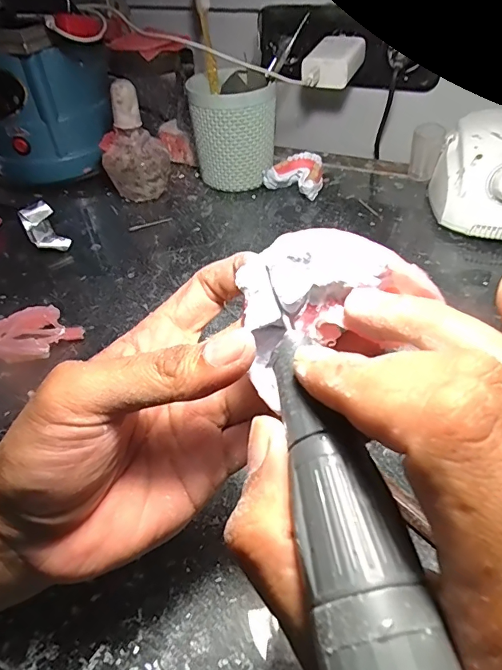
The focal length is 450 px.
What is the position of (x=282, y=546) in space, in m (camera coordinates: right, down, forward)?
(0.007, 0.051, 0.108)

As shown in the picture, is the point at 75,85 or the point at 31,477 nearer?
the point at 31,477

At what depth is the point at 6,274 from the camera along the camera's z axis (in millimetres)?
437

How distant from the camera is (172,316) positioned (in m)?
0.197

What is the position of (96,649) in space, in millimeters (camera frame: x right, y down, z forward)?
(-73, 149, 213)

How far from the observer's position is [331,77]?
0.479 metres

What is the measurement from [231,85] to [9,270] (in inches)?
11.55

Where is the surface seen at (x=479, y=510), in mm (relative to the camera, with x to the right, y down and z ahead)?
(40, 31, 80)

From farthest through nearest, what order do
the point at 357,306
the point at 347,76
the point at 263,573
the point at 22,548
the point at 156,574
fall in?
the point at 347,76 > the point at 156,574 > the point at 22,548 > the point at 357,306 > the point at 263,573

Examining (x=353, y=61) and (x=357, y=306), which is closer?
(x=357, y=306)

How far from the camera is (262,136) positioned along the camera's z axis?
48.8 cm

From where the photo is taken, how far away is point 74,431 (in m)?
0.147

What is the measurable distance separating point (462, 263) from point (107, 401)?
37.1 centimetres

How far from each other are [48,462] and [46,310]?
0.823 feet

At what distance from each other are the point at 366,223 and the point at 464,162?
0.104m

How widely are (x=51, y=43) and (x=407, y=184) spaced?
417 mm

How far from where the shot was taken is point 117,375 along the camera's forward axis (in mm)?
149

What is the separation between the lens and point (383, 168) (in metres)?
0.559

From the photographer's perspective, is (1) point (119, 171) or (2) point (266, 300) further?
(1) point (119, 171)

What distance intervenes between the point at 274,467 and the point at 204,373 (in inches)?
1.70

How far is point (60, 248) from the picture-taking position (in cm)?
44.9

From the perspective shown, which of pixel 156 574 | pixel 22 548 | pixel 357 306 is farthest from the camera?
pixel 156 574

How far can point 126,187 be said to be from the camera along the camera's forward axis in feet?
1.667
